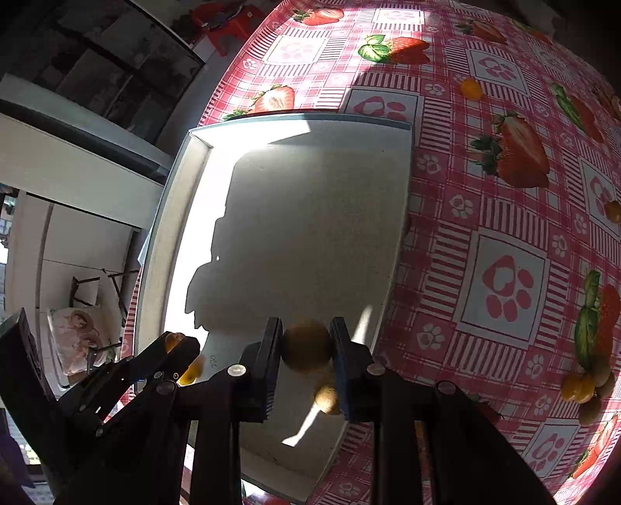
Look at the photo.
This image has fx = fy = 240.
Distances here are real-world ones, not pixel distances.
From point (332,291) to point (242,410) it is 106 millimeters.
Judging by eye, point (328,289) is 160 millimeters from the camera.
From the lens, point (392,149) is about 150 millimeters away.
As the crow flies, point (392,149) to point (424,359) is 148 millimeters.
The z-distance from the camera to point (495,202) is 127 millimeters.
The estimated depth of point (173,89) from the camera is 1166 millimeters.
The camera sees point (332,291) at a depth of 159 millimeters.
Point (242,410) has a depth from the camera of 65 millimeters.
